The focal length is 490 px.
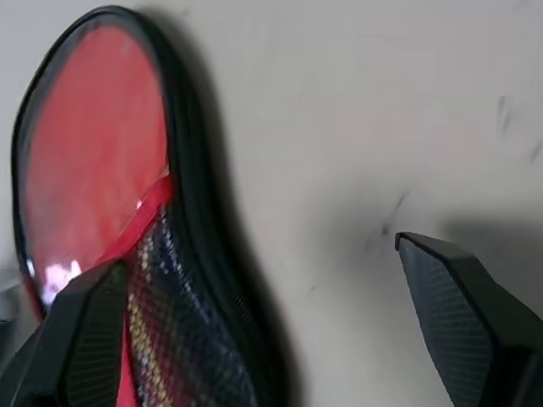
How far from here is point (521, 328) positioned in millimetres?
84

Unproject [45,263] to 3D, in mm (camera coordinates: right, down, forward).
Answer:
(-140, 37, 295)

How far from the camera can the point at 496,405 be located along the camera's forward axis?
8.7 cm

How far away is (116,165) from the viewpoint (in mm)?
257

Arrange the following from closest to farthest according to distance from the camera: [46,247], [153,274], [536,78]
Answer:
1. [536,78]
2. [153,274]
3. [46,247]

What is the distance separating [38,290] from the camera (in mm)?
294

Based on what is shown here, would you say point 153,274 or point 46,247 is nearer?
point 153,274

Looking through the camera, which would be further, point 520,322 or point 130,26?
point 130,26

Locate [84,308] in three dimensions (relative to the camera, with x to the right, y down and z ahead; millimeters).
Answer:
(-38, 21, 96)

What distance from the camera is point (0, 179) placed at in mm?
399

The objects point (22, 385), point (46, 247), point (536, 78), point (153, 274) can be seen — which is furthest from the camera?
point (46, 247)

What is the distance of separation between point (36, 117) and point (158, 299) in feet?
0.667

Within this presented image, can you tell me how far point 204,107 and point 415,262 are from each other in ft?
0.540

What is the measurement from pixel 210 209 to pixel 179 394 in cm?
7.8

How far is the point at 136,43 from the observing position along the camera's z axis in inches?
10.44

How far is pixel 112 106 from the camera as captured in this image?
271 mm

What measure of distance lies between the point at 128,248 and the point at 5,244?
0.190 metres

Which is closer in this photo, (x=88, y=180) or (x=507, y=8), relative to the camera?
(x=507, y=8)

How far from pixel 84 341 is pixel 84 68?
0.826 ft

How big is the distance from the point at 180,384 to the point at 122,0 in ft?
0.853

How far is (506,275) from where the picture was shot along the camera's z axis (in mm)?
140

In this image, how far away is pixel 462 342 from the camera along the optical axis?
0.094 m

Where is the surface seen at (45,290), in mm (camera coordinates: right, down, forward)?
(-138, 53, 289)
